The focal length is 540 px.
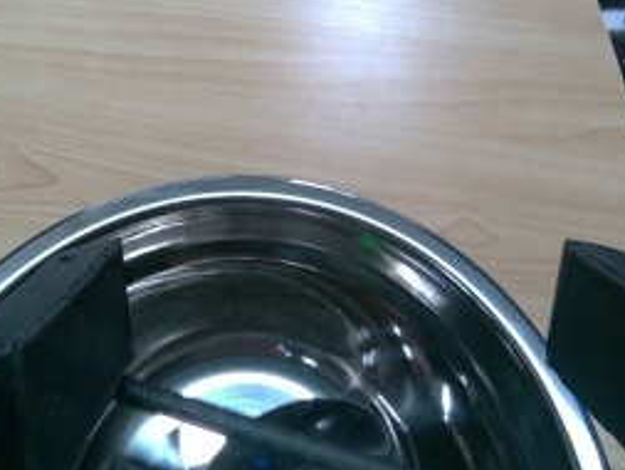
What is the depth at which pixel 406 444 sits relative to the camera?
5.40 inches

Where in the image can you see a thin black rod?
[285, 444]

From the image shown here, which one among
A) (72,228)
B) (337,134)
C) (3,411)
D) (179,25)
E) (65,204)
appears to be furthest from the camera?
(179,25)

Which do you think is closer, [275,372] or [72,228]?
[72,228]

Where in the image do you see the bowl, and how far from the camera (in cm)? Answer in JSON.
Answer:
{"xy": [285, 312], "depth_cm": 14.3}

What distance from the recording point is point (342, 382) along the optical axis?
14.3cm

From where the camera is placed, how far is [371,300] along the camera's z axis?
137 millimetres

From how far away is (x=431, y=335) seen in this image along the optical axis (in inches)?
5.16

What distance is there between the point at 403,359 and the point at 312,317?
0.03 m

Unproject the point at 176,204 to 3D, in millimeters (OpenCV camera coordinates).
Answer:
(-32, -7, 125)

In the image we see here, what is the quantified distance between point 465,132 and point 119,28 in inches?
6.03

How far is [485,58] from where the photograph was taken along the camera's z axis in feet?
0.81

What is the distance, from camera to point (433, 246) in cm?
12.6

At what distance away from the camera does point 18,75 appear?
207mm

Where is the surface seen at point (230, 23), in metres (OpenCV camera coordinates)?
(-0.037, -0.095, 0.239)

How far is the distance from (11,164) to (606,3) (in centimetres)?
161.0

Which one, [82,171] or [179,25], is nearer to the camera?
[82,171]

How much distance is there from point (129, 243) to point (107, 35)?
141 millimetres

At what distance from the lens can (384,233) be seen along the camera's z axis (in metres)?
0.13
